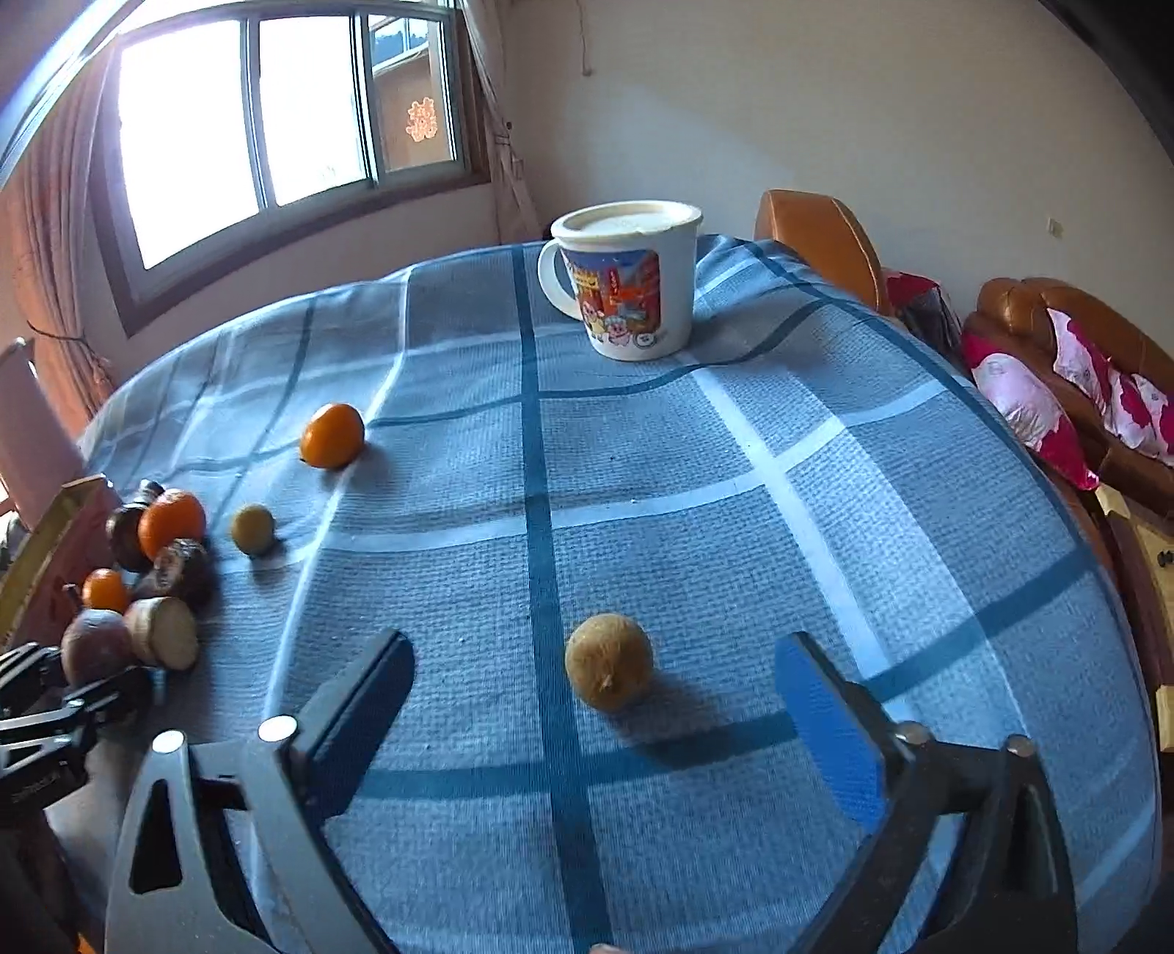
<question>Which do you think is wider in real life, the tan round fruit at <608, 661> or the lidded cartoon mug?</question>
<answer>the lidded cartoon mug</answer>
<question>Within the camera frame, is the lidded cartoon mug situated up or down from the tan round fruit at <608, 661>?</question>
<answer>up</answer>
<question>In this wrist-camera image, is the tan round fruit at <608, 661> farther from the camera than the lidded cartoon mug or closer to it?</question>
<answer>closer</answer>
